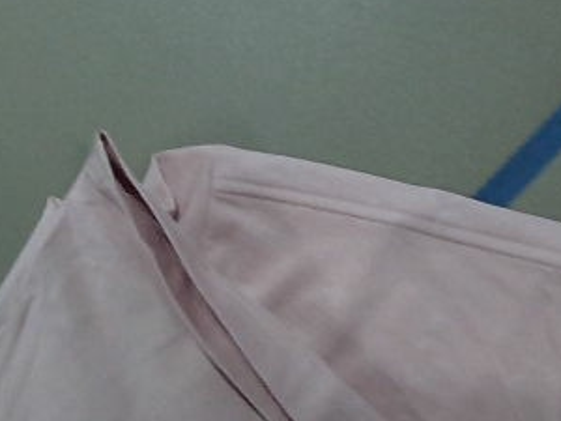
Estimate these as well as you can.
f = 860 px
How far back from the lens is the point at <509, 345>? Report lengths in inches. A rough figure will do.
approximately 11 inches

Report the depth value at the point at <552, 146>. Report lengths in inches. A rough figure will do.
approximately 11 inches

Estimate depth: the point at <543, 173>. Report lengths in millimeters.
approximately 274 millimeters

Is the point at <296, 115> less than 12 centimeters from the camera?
no

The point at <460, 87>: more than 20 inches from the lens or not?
no

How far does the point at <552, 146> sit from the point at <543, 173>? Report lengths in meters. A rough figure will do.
approximately 0.01 meters

